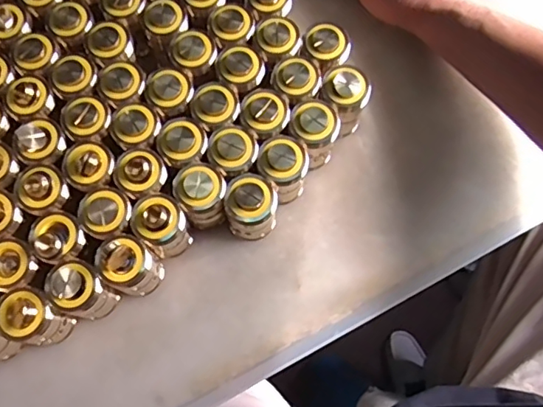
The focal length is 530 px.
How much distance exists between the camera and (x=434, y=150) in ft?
1.539

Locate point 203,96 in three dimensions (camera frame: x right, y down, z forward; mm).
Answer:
(-53, -83, 410)

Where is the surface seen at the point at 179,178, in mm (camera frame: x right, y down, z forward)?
(-70, -19, 398)

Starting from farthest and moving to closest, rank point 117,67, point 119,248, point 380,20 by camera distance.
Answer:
point 380,20 → point 117,67 → point 119,248

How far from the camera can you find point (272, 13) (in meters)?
0.439

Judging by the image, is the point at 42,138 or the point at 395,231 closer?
the point at 42,138

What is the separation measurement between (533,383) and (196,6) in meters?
0.492

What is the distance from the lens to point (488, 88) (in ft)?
1.425

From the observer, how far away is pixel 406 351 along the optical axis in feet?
3.126

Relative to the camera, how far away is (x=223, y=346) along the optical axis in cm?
42.3

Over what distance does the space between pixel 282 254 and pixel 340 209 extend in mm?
63

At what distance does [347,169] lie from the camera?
1.524 feet

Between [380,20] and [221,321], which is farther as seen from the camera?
[380,20]

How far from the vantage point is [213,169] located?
0.400m

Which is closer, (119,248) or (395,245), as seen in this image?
(119,248)

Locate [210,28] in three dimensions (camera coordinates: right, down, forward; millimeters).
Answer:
(-50, -143, 431)

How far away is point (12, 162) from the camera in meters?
0.406

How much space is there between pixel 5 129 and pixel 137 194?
12.7 cm

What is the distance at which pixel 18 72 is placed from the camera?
0.423m

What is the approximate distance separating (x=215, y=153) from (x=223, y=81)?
0.208ft

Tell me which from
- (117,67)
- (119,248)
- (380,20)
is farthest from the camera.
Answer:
(380,20)

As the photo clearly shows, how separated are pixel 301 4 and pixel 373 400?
496 mm

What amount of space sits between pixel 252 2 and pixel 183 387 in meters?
0.317
